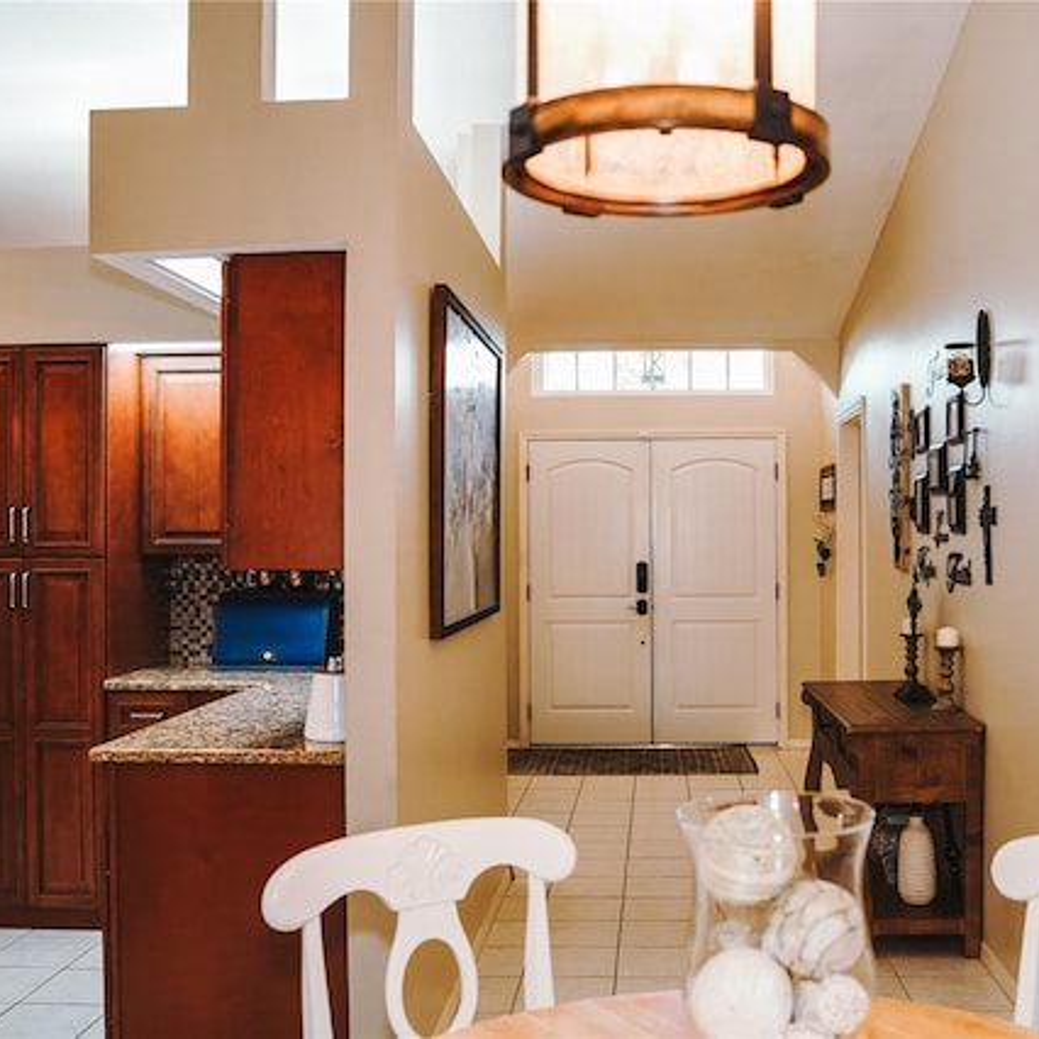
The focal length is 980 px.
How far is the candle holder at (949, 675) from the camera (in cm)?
342.6
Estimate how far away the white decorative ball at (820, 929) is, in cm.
100.9
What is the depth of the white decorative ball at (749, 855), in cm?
102.5
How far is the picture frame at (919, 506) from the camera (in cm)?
385.7
